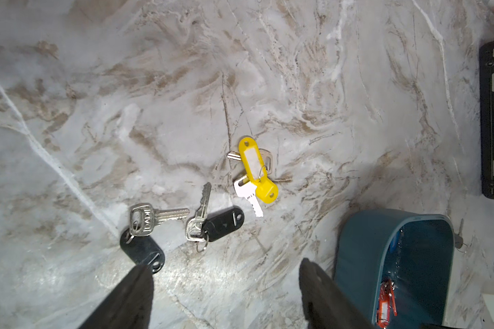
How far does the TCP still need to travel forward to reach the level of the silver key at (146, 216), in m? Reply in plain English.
Along where the gripper points, the separation between its tips and the silver key at (146, 216) is 0.094 m.
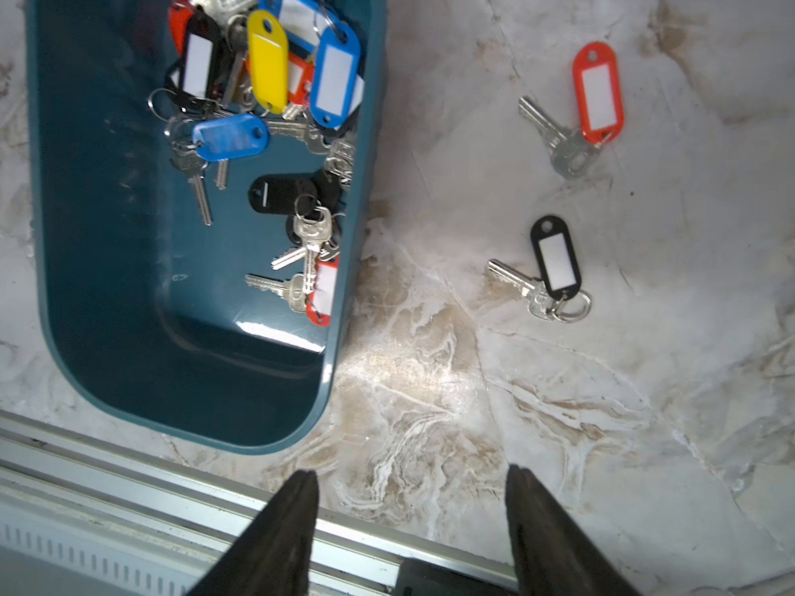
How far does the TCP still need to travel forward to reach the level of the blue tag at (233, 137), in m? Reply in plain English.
Along where the gripper points, the separation between its tips and the blue tag at (233, 137) is 0.163 m.
